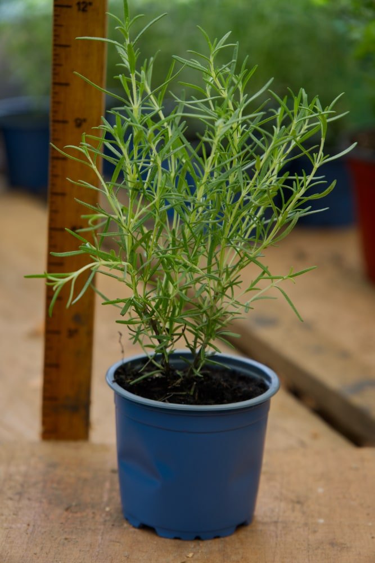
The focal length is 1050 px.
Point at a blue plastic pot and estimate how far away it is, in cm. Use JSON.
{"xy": [190, 456], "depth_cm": 64.9}
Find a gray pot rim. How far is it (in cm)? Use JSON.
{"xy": [225, 358], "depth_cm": 72.3}
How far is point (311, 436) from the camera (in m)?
0.893
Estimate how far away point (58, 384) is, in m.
0.808
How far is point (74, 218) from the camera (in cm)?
77.4
